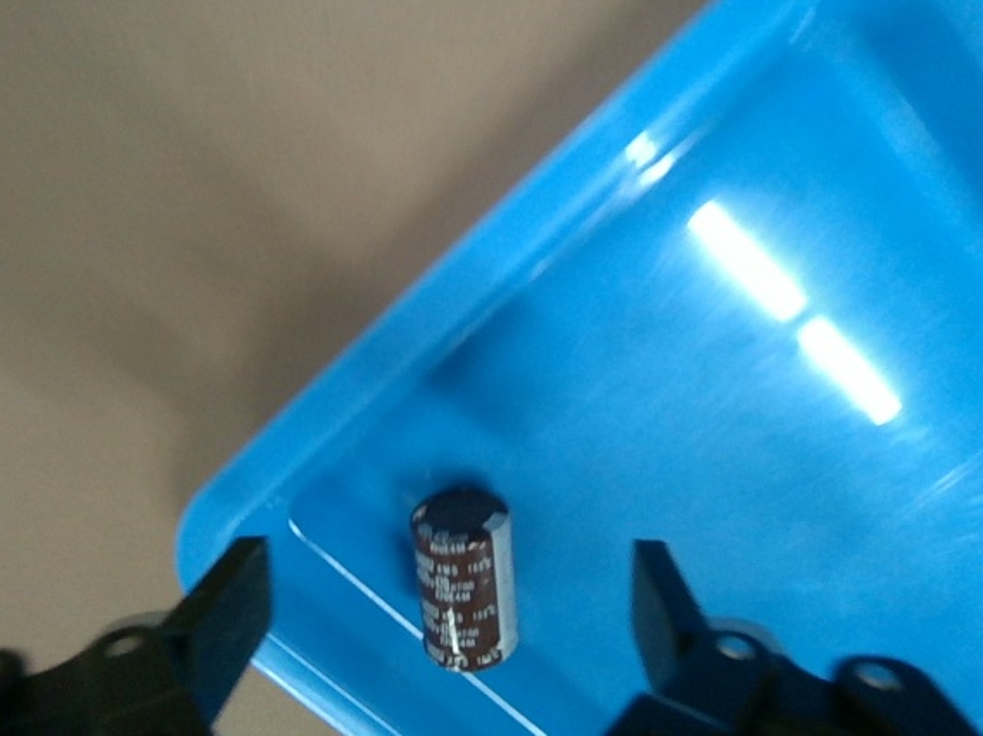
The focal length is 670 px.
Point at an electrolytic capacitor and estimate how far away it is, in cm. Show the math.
Pixel: (462, 579)
Opposite edges: (455, 485), (478, 670)
Size in the image = √((478 − 455)² + (670 − 485)²) = 186 px
Real size ≈ 5.7 cm
Distance from the camera = focal length × real size / size in the image = 670 × 5.7 / 186 = 20.5 cm
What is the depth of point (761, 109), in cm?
17.7
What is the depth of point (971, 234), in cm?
18.6
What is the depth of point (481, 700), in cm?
23.3
